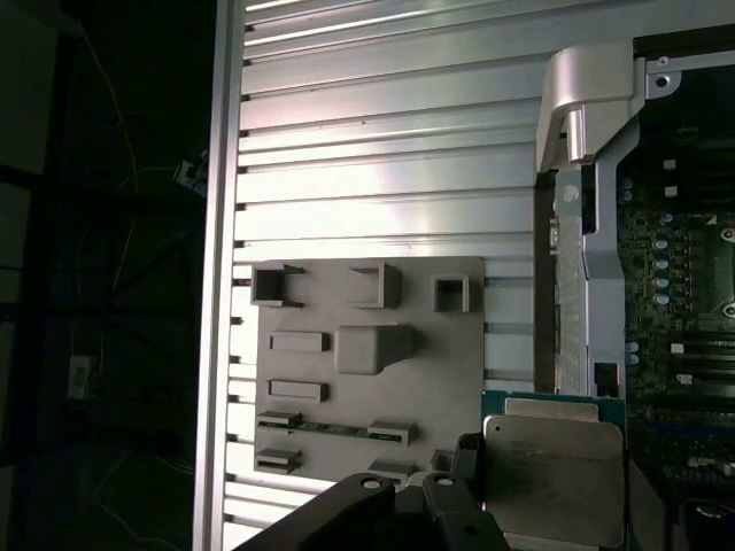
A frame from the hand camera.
Pixel column 374, row 521 lies at roughly 0.118 meters from the camera.
Pixel column 621, row 443 lies at roughly 0.150 meters from the camera.
The cpu seen at column 551, row 475 lies at roughly 0.151 meters from the camera.
Pixel column 381, row 496 lies at roughly 0.118 meters from the camera.
Pixel column 495, row 496 lies at roughly 0.153 meters from the camera.
Pixel column 714, row 424 lies at roughly 0.297 meters from the camera.
Checking pixel column 372, row 262 against pixel column 92, row 45, the one with less depth is pixel column 372, row 262.
The real-world distance between the cpu seen at column 551, row 475 and pixel column 714, row 424 is approximately 0.225 meters.
